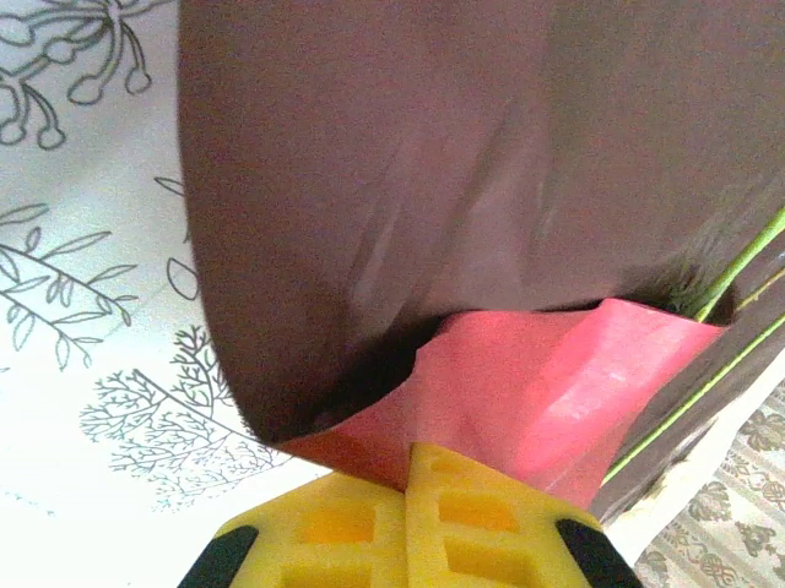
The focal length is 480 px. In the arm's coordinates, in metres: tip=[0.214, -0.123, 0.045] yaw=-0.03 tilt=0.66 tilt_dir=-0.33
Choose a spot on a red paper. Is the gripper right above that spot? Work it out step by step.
Red paper: pixel (535, 395)
Spot straight below the gripper: (318, 369)
Offset right in the picture: about 0.082 m
Offset up in the picture: about -0.058 m
Picture right, in the arm's axes = (cos(yaw), sin(yaw)) = (cos(-0.03), sin(-0.03)) = (1.000, -0.030)
Picture up, in the arm's axes = (-sin(yaw), cos(yaw)) = (0.030, 1.000)
Move = offset right * picture right + offset up * picture up = 0.082 * (1.000, -0.030) + (-0.058) * (0.030, 1.000) = (0.080, -0.060) m
Goal = tip + move = (0.214, -0.123) + (0.080, -0.060) = (0.294, -0.183) m
Length of the move = sqrt(0.080^2 + (-0.060)^2) = 0.100 m
Lined up (within 0.02 m)? 0.100 >= 0.02, so no
